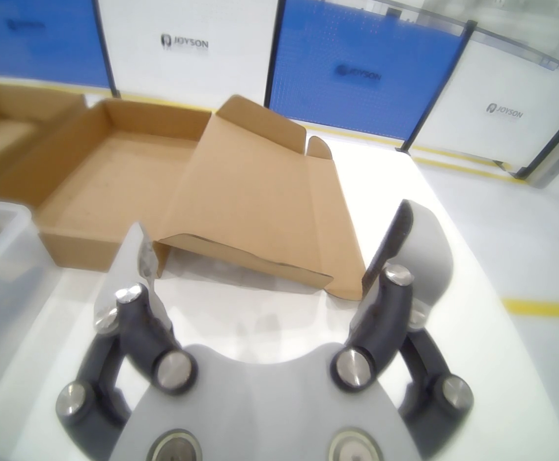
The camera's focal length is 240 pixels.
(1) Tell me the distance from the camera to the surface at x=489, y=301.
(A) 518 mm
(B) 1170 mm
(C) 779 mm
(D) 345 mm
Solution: (D)
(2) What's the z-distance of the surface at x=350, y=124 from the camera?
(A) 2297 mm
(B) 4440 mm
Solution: (A)
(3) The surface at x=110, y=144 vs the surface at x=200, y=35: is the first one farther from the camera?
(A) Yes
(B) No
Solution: (B)
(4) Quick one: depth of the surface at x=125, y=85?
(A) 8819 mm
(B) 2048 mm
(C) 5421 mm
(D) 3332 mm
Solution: (B)
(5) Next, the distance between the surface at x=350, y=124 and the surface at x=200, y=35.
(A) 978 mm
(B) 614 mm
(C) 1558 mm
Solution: (C)
